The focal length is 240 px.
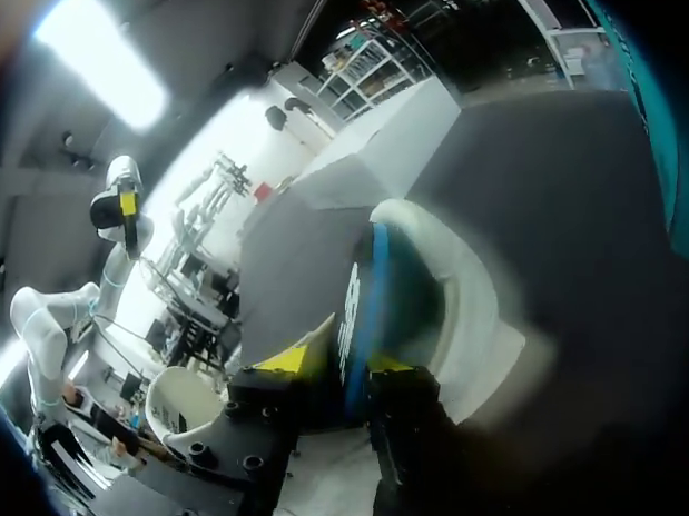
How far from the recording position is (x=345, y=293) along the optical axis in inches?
11.80

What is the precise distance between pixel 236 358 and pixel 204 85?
4.99m

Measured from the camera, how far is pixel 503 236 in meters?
0.17

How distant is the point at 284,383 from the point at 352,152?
30.5 centimetres

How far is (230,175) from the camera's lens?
4.691 ft

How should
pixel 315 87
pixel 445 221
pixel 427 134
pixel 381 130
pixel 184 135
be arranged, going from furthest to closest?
1. pixel 315 87
2. pixel 184 135
3. pixel 427 134
4. pixel 381 130
5. pixel 445 221

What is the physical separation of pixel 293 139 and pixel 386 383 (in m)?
5.03

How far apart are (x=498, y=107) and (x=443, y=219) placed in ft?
0.91

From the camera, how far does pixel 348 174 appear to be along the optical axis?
0.36 metres

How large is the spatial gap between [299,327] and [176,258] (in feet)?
5.61

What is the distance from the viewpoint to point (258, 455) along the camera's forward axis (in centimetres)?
4.5

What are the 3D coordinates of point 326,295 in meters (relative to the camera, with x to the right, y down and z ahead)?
(-0.025, 0.053, 0.331)

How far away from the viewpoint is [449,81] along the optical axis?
99.97 inches

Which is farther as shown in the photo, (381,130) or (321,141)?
(321,141)

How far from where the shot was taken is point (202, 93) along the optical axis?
324.5 centimetres

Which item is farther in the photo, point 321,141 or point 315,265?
point 321,141

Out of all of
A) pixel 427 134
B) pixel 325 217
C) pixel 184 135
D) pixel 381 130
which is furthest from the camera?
pixel 184 135

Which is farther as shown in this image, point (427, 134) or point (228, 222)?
point (228, 222)

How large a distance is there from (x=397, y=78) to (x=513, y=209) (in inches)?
144.60

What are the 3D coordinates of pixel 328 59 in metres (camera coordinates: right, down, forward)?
(-0.232, -3.377, 2.927)

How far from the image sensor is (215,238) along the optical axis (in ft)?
12.60

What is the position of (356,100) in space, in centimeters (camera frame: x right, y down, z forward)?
(27.4, -324.4, 406.0)

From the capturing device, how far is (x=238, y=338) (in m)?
1.72
